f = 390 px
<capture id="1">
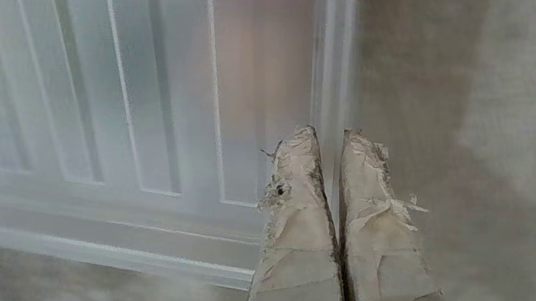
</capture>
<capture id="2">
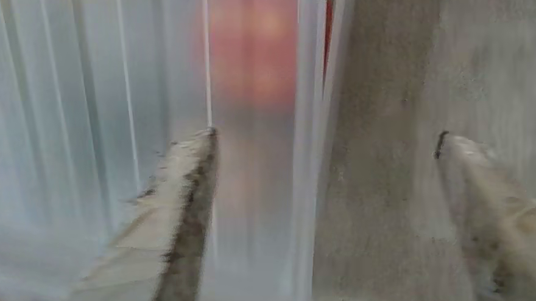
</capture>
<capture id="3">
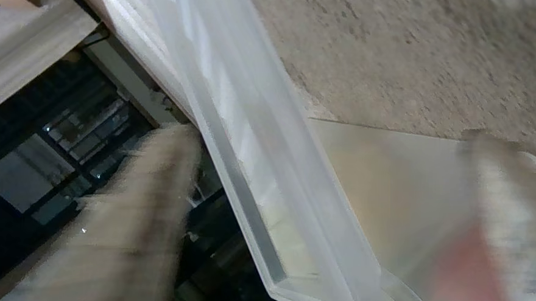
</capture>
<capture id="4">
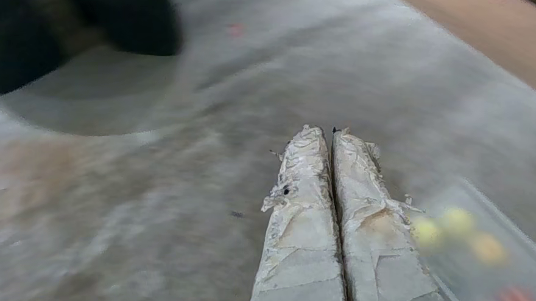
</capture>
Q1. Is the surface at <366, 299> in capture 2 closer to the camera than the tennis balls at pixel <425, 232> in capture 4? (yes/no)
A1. yes

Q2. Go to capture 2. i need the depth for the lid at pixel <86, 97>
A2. around 0.264 metres

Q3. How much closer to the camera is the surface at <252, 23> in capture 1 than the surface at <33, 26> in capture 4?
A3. 0.905 metres

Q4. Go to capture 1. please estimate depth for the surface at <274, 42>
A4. around 0.198 metres

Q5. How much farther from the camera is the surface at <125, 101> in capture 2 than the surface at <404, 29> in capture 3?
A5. 0.085 metres

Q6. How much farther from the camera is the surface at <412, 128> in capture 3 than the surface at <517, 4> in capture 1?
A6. 0.048 metres

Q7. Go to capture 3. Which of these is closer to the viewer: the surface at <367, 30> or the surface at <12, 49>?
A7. the surface at <367, 30>

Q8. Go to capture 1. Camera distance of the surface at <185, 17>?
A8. around 0.207 metres

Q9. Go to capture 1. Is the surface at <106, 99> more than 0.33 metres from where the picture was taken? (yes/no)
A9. no

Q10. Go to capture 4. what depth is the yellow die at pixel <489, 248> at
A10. around 0.711 metres

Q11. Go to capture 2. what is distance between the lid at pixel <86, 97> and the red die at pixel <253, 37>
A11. around 0.123 metres

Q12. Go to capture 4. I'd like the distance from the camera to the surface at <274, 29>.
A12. around 1.209 metres

